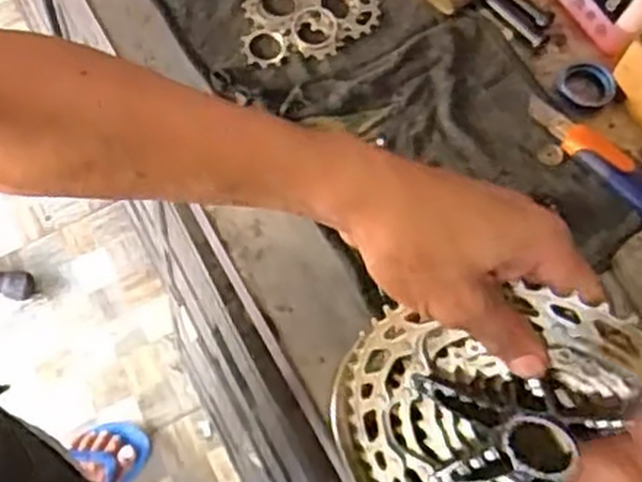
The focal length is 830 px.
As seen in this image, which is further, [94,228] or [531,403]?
[94,228]

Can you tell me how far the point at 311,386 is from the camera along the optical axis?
57.7 centimetres

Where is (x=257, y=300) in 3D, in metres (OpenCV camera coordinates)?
(-0.047, 0.041, 0.601)

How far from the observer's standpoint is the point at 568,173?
651mm

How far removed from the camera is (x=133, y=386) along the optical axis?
137.9cm

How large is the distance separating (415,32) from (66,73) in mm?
375

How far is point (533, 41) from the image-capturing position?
26.59 inches

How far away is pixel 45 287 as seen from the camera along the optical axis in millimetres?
1407

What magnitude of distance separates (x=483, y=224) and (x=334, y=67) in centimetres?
30.4

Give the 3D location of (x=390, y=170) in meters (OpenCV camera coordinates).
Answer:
(0.030, -0.033, 0.381)

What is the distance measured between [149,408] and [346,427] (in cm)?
91.6

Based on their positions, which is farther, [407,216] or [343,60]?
[343,60]

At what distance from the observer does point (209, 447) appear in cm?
136.9

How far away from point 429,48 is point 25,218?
0.984 m

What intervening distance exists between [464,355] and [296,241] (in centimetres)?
17.9

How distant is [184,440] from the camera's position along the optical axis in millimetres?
1369

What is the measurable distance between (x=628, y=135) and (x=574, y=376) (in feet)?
0.958

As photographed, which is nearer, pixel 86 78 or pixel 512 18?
pixel 86 78

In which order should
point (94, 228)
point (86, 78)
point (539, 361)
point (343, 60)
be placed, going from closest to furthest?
point (86, 78) < point (539, 361) < point (343, 60) < point (94, 228)

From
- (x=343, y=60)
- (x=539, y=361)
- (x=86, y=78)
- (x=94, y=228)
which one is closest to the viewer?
(x=86, y=78)

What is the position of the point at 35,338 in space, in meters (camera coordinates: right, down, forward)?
(-0.482, 0.165, 1.379)

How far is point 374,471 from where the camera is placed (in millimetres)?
513

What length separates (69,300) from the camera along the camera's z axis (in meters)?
1.407
